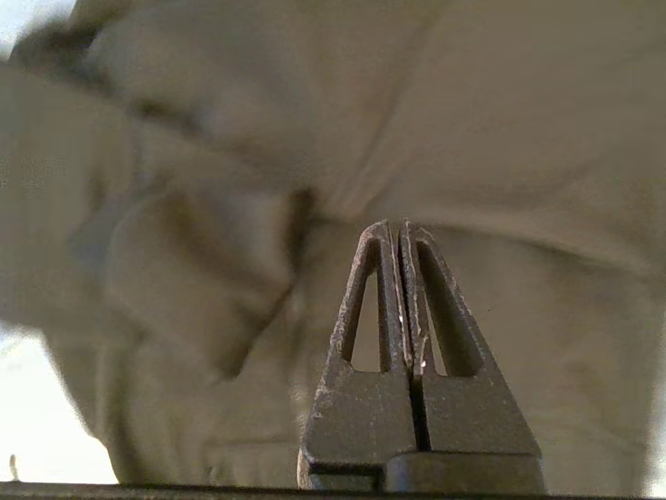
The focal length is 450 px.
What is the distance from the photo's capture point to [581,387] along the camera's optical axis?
0.283 meters

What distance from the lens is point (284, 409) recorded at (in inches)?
14.27

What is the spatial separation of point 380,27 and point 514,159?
11.9cm

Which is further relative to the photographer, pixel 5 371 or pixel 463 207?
pixel 5 371

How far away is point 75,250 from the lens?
37.9cm

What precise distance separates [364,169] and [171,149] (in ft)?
0.515

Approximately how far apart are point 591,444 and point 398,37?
298 millimetres

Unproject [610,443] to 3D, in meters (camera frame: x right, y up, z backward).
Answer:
(0.186, -0.130, -0.286)

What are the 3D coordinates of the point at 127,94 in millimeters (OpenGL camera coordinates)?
(-162, 123, -358)

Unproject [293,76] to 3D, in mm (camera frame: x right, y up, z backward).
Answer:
(-27, 120, -311)

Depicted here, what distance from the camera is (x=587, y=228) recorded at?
26.2 cm

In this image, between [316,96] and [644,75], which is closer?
[644,75]

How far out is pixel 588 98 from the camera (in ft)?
0.815

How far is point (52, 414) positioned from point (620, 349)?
50.1 cm

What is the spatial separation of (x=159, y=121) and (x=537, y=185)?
282mm

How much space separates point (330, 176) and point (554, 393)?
0.212 m

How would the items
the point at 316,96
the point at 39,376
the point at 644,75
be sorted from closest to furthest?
1. the point at 644,75
2. the point at 316,96
3. the point at 39,376

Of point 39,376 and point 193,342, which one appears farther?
point 39,376

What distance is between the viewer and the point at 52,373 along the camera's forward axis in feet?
1.422

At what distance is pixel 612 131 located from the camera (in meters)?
0.246

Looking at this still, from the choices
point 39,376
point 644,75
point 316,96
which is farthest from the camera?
point 39,376

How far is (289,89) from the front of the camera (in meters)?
0.315

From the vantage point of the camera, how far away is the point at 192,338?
29.6 cm
